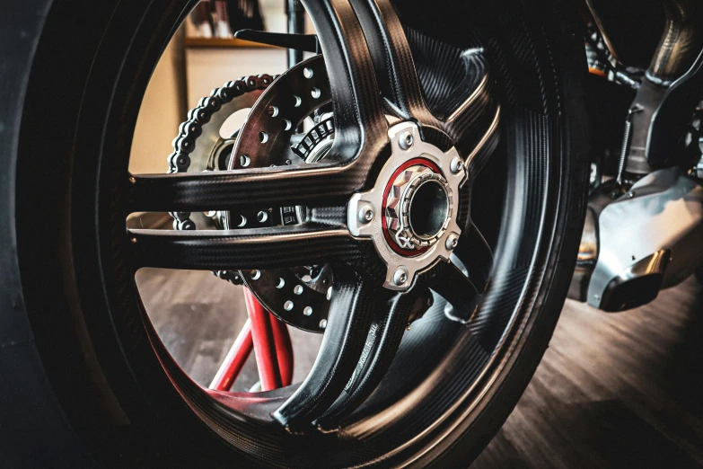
Side to side, the width of the wheel spoke at (247, 247) is about 0.028 m.
Depth comparison of the red anodized ring at (385, 198) and the brake rotor at (266, 145): the farther is the brake rotor.
The length of the wheel spoke at (247, 247) is about 0.167 m.
The estimate for the length of the red anodized ring at (385, 198) is 0.076 m.
The red anodized ring at (385, 198) lies at a distance from the red tubular frame at (263, 343) of about 0.317 m.
From where the picture was taken, the wheel spoke at (247, 247) is about 0.531 m away.
Size-wise, of the brake rotor at (266, 145) and the metal hub flange at (410, 207), the bigger one is the brake rotor.
